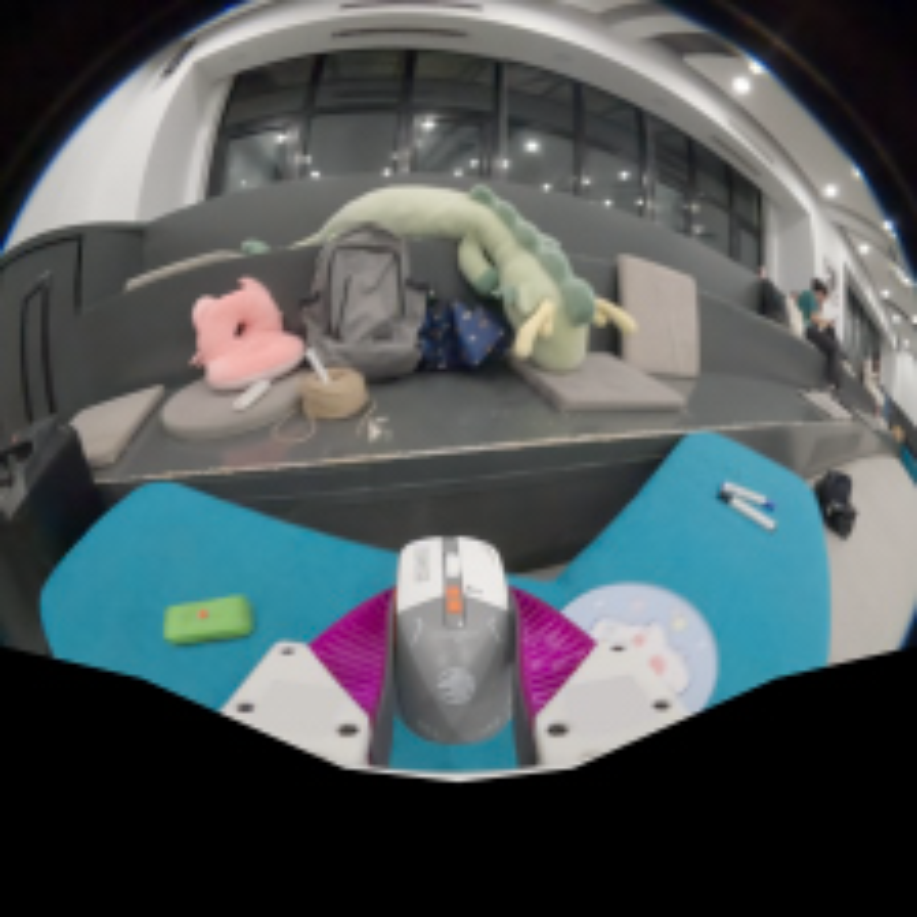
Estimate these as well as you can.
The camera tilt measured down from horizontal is 30 deg.
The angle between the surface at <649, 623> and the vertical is 88 deg.
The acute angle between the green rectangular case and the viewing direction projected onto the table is 64 deg.
